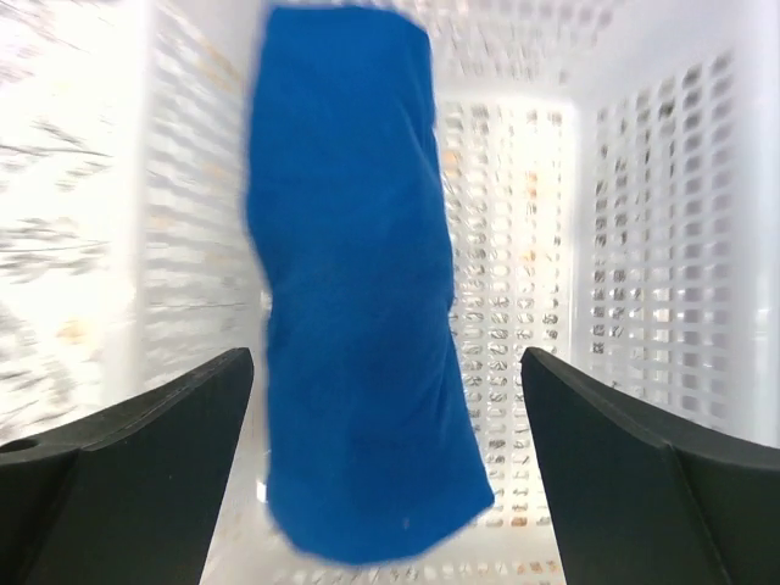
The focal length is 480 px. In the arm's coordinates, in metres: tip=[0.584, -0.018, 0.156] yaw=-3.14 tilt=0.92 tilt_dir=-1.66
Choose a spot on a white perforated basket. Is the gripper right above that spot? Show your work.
White perforated basket: pixel (611, 127)
Spot straight below the gripper: (360, 340)
Offset right in the image ≈ 0.157 m
Offset up in the image ≈ 0.134 m
Image right, in the arm's axes = (cos(yaw), sin(yaw)) = (cos(-3.14), sin(-3.14)) = (-1.000, -0.002)
Image up, in the arm's axes = (-sin(yaw), cos(yaw)) = (0.002, -1.000)
Move = offset right × image right + offset up × image up = 0.157 × (-1.000, -0.002) + 0.134 × (0.002, -1.000) = (-0.157, -0.134) m
Target = tip + move = (0.584, -0.018) + (-0.157, -0.134) = (0.427, -0.152) m
Distance to move = √((-0.157)² + (-0.134)²) = 0.206 m
Lined up (within 0.02 m)? 0.206 ≥ 0.02, so no
